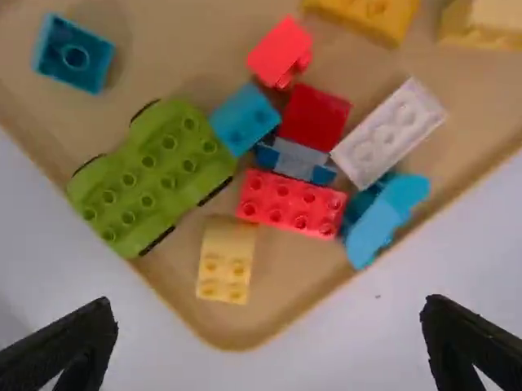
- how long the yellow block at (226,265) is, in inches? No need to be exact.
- 2 in
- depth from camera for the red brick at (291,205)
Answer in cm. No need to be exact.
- 20 cm
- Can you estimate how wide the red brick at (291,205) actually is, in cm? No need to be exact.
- 3 cm
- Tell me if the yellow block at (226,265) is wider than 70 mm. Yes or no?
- no
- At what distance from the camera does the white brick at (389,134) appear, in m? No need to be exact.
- 0.19 m
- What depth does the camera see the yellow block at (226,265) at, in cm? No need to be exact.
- 19 cm
